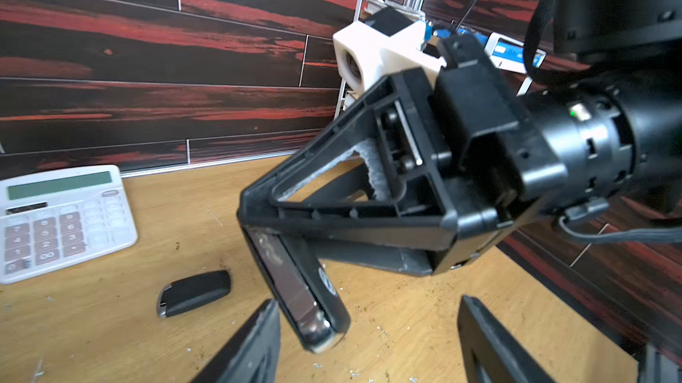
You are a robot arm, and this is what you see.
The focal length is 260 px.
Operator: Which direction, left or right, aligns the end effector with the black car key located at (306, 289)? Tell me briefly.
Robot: left
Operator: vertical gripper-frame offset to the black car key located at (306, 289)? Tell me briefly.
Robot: I'd say 0.7cm up.
